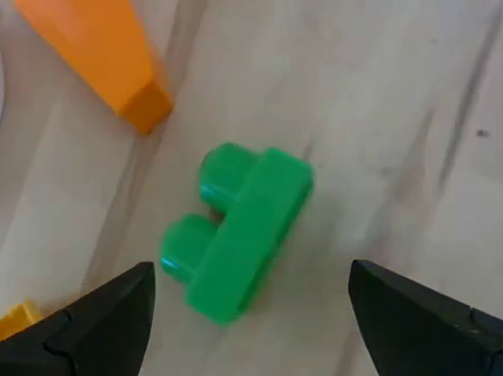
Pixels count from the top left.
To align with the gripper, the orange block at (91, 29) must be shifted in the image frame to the right.
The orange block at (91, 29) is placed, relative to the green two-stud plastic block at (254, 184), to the left in this shot.
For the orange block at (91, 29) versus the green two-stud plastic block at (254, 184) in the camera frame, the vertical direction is up.
